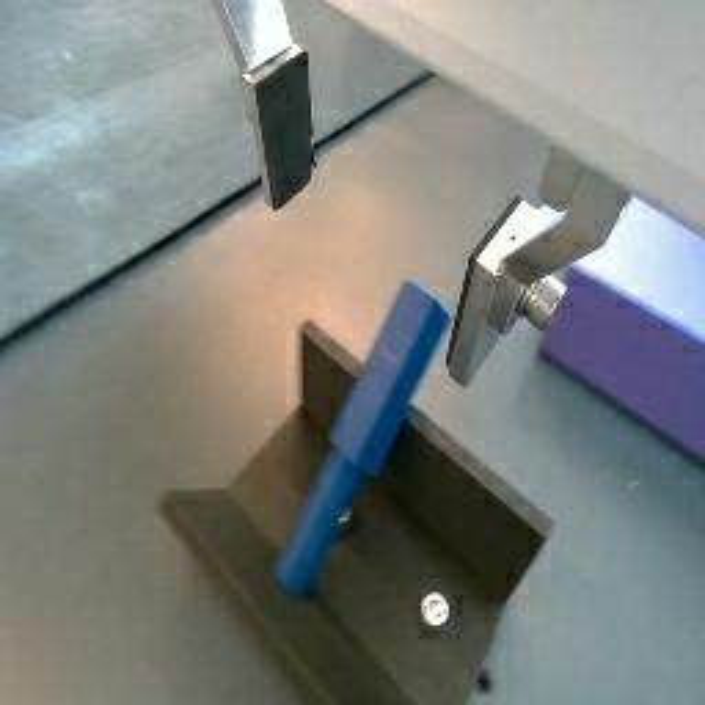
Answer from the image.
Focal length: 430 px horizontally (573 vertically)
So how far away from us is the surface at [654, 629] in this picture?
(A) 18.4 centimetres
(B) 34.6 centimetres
(A) 18.4 centimetres
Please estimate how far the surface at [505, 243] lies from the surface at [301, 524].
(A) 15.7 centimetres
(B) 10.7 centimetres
(B) 10.7 centimetres
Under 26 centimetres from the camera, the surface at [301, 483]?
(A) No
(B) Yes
(B) Yes
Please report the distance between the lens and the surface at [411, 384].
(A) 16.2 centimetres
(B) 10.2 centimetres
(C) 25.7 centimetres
(A) 16.2 centimetres
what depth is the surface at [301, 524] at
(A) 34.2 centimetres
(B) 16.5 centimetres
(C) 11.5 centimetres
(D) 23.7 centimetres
(B) 16.5 centimetres
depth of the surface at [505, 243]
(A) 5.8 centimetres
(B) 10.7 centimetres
(B) 10.7 centimetres
